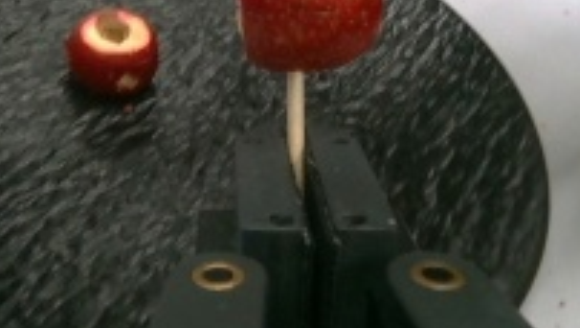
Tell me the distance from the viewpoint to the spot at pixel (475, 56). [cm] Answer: 23.4 centimeters
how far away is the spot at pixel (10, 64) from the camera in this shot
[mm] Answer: 190 millimeters
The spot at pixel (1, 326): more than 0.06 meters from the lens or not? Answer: yes
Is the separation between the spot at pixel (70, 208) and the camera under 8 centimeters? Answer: no
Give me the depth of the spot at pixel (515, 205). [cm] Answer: 19.4 centimeters
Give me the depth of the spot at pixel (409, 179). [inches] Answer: 7.9 inches
